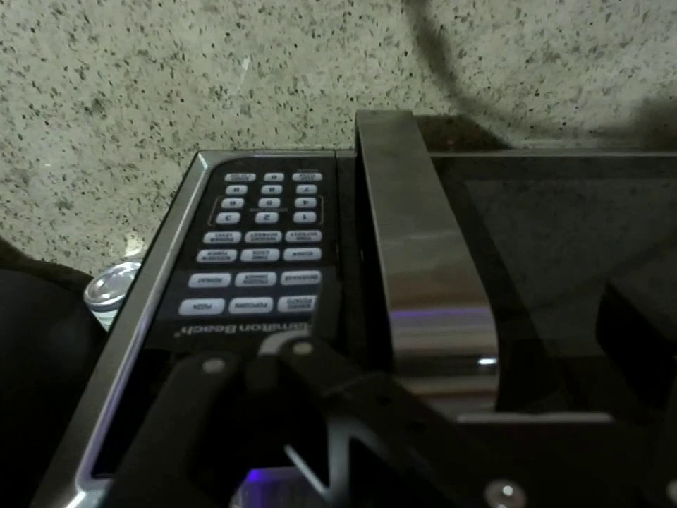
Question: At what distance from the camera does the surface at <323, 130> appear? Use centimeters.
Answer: Approximately 35.2 centimetres.

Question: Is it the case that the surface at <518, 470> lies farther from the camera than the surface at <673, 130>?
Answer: No.

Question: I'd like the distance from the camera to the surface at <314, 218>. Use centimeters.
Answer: Approximately 25.3 centimetres.

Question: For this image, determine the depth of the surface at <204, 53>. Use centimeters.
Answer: Approximately 32.5 centimetres.

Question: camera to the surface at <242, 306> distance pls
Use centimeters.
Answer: Approximately 19.8 centimetres.

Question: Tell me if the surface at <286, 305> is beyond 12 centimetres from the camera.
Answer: Yes.

